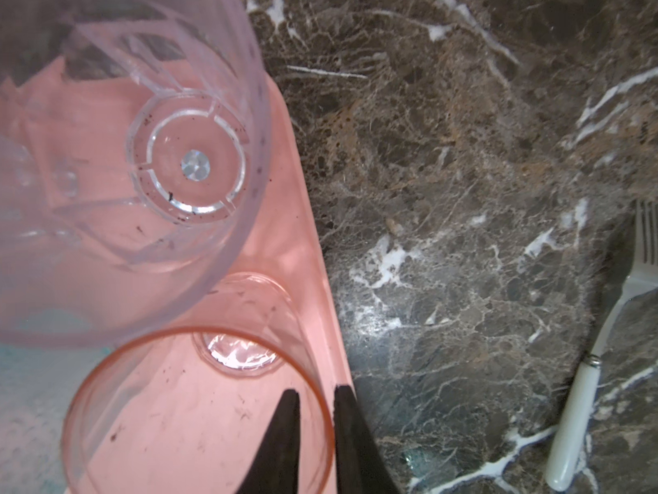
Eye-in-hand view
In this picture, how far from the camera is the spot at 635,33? The depth is 15.2 centimeters.
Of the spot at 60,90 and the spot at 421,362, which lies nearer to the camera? The spot at 60,90, by the look of it.
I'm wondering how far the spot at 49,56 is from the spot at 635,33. Roughly 29.1 centimeters in a straight line.
